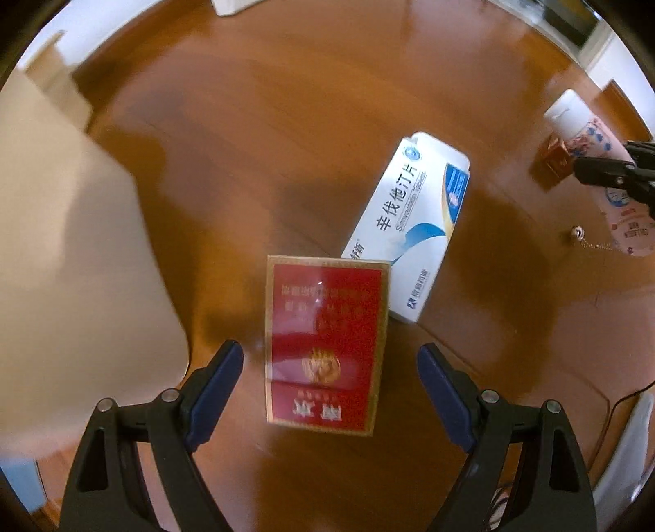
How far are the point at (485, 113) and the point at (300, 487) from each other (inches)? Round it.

13in.

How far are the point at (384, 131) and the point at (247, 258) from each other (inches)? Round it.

5in.

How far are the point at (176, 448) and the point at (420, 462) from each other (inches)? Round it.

6in.

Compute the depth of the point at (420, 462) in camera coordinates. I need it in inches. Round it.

5in.

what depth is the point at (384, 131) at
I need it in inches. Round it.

6in.

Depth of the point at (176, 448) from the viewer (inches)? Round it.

2in.

